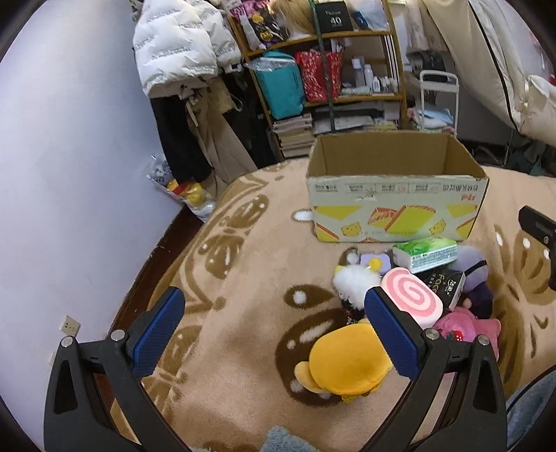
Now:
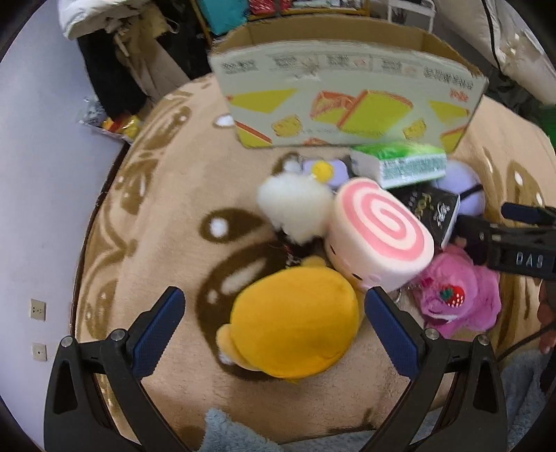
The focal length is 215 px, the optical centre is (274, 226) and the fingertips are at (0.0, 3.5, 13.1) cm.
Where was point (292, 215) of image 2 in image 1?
[354, 292]
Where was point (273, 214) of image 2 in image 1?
[342, 291]
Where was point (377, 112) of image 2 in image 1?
[411, 219]
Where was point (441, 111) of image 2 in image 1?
[455, 211]
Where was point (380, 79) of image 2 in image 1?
[414, 197]
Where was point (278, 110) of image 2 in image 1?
[347, 218]
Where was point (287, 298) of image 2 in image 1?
[349, 341]
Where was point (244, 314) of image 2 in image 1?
[318, 351]
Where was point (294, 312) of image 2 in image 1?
[352, 349]
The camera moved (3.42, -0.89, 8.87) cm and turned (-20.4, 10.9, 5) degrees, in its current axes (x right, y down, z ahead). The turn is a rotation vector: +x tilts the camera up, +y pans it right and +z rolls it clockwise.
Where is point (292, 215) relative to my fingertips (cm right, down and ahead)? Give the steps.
Match in image 1: (354, 292)
Lens distortion: too large to triangulate
Estimated depth ≈ 13.4 cm
Right of the camera = (x − centre x) × depth / focal length = (292 − 274) × 13.4 / 215 = 1.1 cm
Down from the camera = (y − centre y) × depth / focal length = (215 − 226) × 13.4 / 215 = -0.7 cm
From the fingertips = (right, down, depth) − fingertips = (1.1, -0.7, 13.4) − (0.0, 3.5, 13.1) = (1.1, -4.2, 0.3) cm
Would closing now pinch that exact spot? no
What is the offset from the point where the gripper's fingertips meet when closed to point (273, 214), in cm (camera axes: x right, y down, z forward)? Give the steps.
Match in image 1: (342, 291)
Lens distortion: too large to triangulate
Estimated depth ≈ 13.9 cm
Right of the camera = (x − centre x) × depth / focal length = (273 − 274) × 13.9 / 215 = -0.1 cm
Down from the camera = (y − centre y) × depth / focal length = (214 − 226) × 13.9 / 215 = -0.8 cm
From the fingertips = (right, down, depth) − fingertips = (-0.1, -0.8, 13.9) − (0.0, 3.5, 13.1) = (-0.1, -4.3, 0.8) cm
Would closing now pinch that exact spot? no
